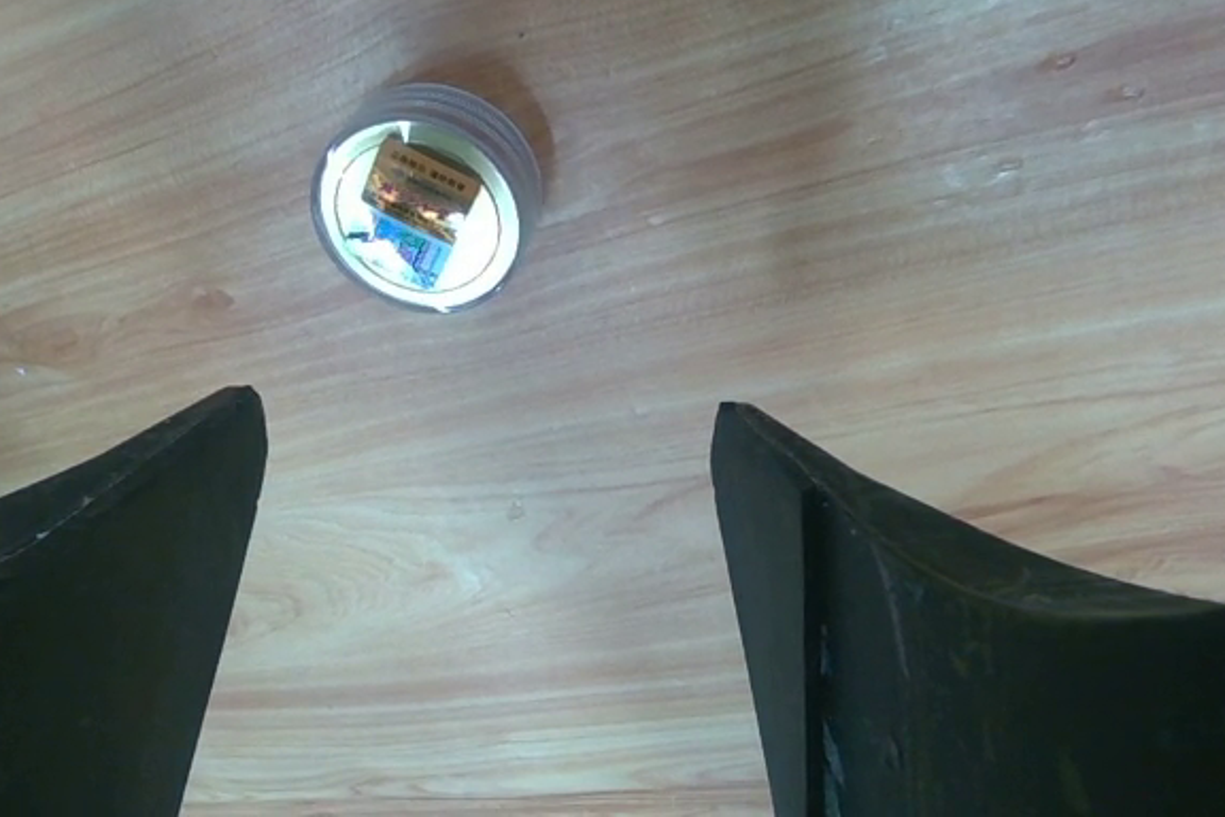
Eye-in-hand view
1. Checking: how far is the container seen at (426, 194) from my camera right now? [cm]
around 15.5 cm
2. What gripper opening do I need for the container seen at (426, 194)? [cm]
around 3.7 cm
